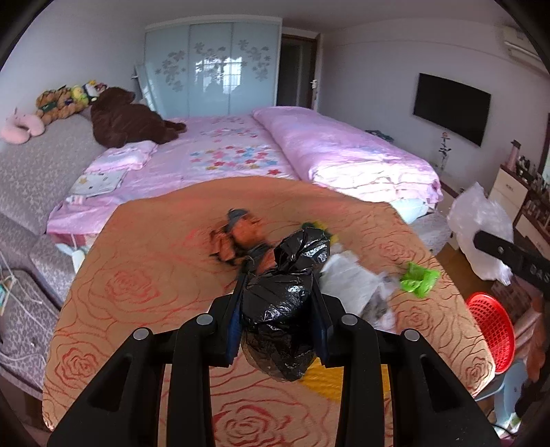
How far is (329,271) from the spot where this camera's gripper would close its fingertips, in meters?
0.102

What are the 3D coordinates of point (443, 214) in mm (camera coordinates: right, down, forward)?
(1405, -121, 1350)

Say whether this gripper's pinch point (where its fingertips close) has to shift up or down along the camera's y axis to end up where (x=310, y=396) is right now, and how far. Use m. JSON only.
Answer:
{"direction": "down", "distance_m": 0.121}

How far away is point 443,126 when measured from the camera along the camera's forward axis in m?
1.414

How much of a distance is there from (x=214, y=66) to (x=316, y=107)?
7.227 ft

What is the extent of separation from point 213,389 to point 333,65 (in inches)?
172.29

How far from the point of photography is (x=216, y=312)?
0.081 metres

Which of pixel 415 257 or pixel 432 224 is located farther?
pixel 432 224

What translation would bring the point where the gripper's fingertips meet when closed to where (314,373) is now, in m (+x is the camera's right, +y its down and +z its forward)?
(0.036, 0.095, 0.026)

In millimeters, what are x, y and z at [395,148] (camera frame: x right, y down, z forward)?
(738, -493, 1082)

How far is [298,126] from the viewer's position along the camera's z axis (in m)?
1.104

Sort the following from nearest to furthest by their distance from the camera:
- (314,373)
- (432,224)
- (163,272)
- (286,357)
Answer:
(286,357) < (314,373) < (163,272) < (432,224)

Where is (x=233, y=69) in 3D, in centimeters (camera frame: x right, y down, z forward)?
(-68.2, -260.4, 269.7)

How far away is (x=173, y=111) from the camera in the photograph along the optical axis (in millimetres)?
2848

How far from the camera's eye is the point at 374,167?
76.0 cm

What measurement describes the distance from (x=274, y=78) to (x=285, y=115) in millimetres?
2256

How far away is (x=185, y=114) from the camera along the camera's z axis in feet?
9.689

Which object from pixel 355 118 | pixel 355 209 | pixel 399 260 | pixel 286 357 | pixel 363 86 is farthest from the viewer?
pixel 355 118

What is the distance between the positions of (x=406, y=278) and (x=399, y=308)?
5.2 centimetres

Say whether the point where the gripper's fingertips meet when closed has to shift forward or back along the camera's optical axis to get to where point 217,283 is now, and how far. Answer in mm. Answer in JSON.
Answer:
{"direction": "forward", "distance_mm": 116}

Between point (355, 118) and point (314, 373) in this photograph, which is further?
point (355, 118)

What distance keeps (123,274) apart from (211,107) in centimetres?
358.6

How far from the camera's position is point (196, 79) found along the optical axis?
8.653ft

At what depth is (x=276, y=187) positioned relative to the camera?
473 mm

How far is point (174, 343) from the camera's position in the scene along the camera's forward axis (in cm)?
6.4

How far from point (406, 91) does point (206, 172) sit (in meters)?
2.472

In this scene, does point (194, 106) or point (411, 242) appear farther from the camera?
point (194, 106)
